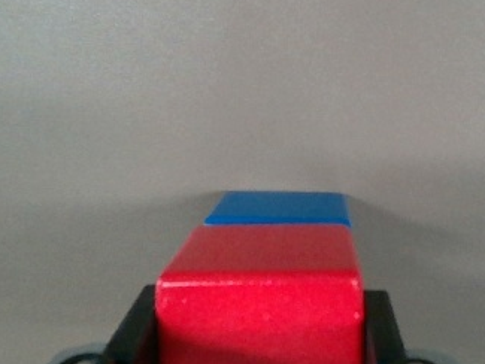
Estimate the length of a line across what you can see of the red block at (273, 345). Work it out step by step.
Actual size ≈ 4.7 cm
Opposite edges: (160, 347), (362, 344)
Size in the image = √((362 - 160)² + (347 - 344)²) = 202 px
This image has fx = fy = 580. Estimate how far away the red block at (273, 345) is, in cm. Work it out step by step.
Distance from the camera = focal length × actual size / size in the image = 580 × 4.7 / 202 = 13.5 cm
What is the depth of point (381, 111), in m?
0.233
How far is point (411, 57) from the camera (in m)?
0.232
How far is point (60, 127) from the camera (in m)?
0.236
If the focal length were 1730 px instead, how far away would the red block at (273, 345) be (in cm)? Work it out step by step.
Distance from the camera = focal length × actual size / size in the image = 1730 × 4.7 / 202 = 40.3 cm
